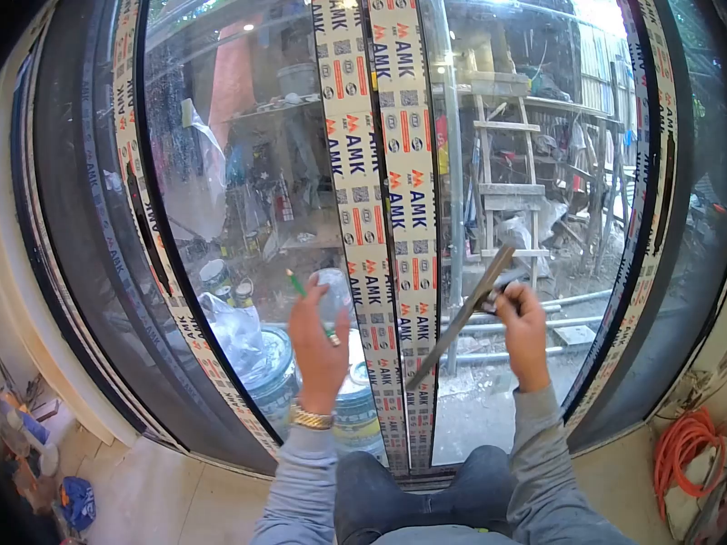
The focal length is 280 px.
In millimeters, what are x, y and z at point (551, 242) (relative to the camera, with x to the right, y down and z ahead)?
(1947, -308, 2417)

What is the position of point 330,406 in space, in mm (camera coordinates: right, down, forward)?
(-48, 186, 355)

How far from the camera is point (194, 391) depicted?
66.8 centimetres

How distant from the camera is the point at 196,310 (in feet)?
1.40

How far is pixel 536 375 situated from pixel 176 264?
1.837 feet

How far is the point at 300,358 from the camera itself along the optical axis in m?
0.37

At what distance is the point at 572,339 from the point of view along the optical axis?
1314mm

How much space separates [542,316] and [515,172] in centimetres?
234.4

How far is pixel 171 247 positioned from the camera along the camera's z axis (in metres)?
0.37

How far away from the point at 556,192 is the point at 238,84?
3.52 meters

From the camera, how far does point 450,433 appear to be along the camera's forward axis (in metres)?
1.13

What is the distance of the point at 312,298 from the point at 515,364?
0.29m

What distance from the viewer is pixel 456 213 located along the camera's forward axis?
993mm

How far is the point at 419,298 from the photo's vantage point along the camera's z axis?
0.44m

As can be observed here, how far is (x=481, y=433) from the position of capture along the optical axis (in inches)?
42.25

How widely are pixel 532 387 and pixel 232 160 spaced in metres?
2.30

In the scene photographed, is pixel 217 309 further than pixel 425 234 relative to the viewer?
Yes

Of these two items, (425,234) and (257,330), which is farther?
(257,330)

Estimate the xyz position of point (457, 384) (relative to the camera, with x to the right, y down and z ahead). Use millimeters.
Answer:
(511, 621, 1385)

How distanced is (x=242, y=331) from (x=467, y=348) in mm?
1344
